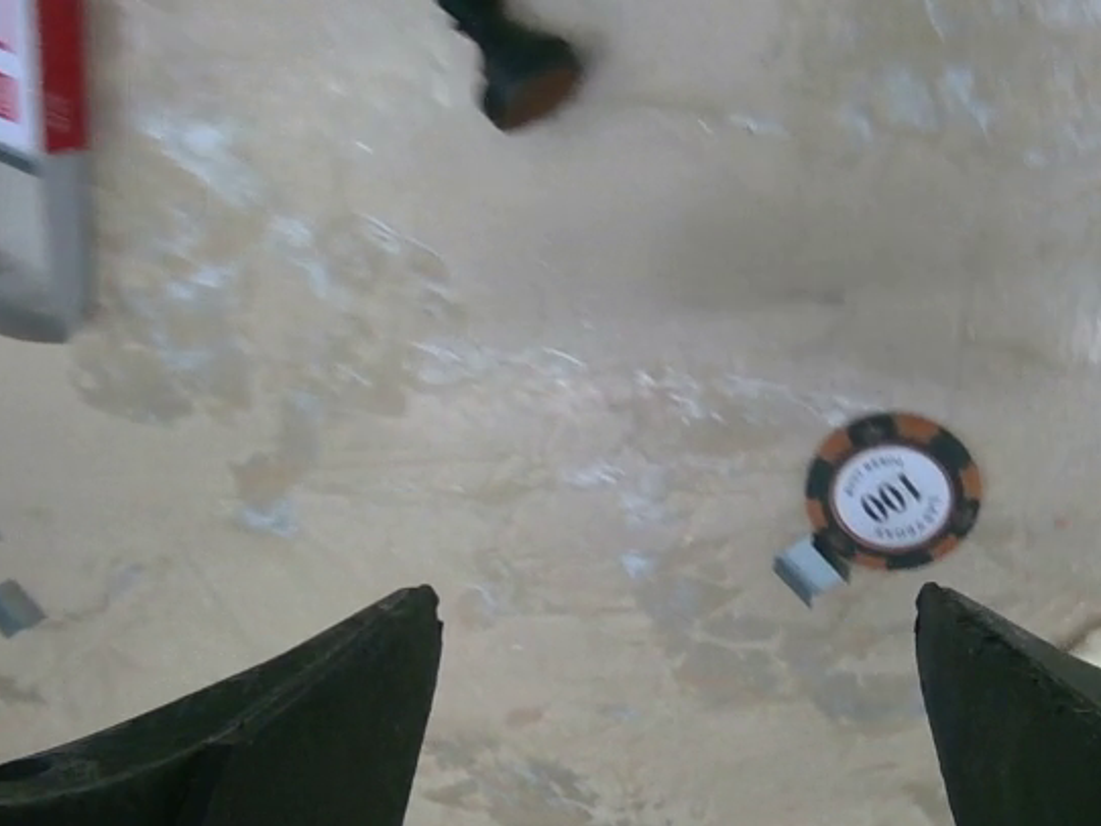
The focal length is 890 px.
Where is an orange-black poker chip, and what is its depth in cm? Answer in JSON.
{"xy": [896, 483], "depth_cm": 20.4}
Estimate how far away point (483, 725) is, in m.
0.277
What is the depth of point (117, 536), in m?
0.274
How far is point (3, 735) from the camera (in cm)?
34.2
